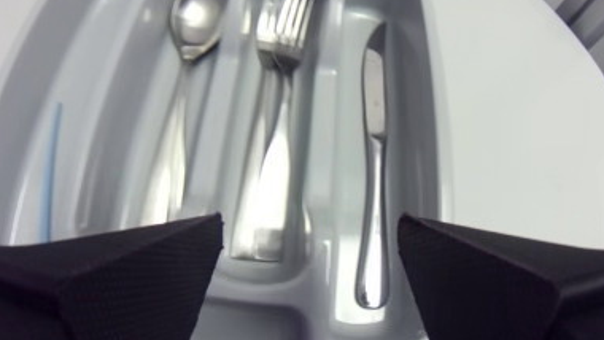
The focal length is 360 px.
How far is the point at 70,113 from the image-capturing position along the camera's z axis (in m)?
0.22

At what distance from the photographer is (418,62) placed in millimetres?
221

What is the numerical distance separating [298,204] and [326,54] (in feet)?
0.32

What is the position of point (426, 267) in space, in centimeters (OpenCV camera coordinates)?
(3.3, 2.7, 9.2)

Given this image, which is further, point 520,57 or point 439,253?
point 520,57

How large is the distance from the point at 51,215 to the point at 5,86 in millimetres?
89

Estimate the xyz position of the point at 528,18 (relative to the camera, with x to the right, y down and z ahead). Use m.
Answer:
(0.253, -0.163, 0.318)

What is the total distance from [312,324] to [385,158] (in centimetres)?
12.2

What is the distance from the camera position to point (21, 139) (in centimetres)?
19.5

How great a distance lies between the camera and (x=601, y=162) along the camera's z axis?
0.27 meters

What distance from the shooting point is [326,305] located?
161 millimetres

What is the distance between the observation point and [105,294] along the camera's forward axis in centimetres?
5.3

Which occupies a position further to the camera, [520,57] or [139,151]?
[520,57]

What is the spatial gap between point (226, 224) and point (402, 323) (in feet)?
0.38

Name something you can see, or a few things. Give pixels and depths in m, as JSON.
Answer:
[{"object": "knife", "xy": [374, 164], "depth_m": 0.232}, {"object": "fork", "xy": [282, 21], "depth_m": 0.247}, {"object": "thin blue stick", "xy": [48, 193], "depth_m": 0.201}, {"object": "spoon", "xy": [194, 21], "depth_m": 0.236}, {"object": "drawer organizer", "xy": [10, 100], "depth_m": 0.177}]

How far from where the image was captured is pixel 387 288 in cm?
20.4

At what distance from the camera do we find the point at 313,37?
0.23 metres

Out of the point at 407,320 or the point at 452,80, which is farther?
the point at 452,80
